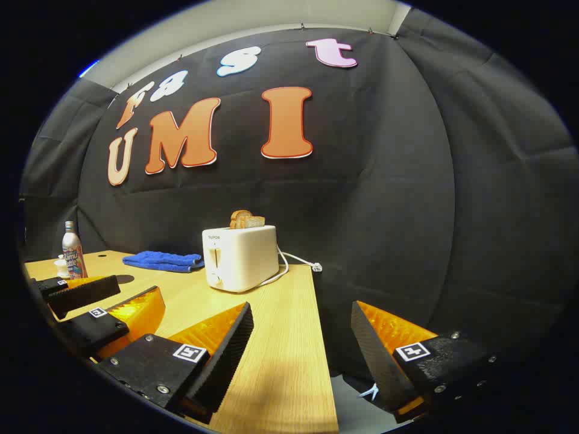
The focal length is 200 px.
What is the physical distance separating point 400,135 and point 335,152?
225 mm

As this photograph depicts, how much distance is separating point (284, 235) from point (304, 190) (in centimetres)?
17.2

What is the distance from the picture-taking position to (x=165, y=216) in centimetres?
62.3

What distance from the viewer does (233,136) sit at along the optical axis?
58.6 centimetres

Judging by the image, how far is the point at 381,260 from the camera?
1.773 ft

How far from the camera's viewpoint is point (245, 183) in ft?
1.969

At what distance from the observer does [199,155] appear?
23.38 inches

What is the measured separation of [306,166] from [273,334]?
50.9cm

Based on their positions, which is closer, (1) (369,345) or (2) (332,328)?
(1) (369,345)

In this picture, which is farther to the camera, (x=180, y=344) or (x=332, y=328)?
(x=332, y=328)

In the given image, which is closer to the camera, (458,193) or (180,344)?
(180,344)

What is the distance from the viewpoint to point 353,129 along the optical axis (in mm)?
539

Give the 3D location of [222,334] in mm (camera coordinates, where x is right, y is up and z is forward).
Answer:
(-43, -80, 93)

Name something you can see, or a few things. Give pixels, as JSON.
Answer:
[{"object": "bottle", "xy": [71, 249]}]

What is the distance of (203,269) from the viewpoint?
1.990 ft

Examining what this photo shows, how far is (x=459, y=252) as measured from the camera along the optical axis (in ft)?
1.330

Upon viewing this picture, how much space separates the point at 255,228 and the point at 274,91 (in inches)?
21.27

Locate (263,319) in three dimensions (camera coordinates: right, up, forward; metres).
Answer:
(-0.051, -0.212, 0.308)
